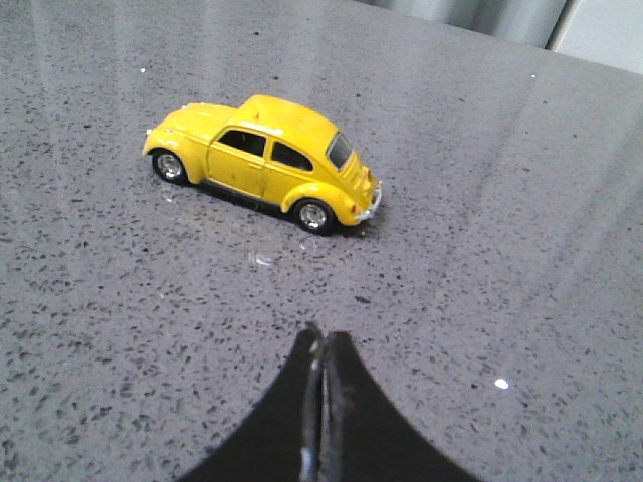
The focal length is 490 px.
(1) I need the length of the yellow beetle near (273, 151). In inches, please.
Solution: 4.1 inches end to end.
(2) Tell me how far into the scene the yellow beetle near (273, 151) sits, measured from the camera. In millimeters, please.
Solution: It's 205 millimeters away.
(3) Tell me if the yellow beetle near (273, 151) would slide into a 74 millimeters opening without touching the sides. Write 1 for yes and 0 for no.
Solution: 1
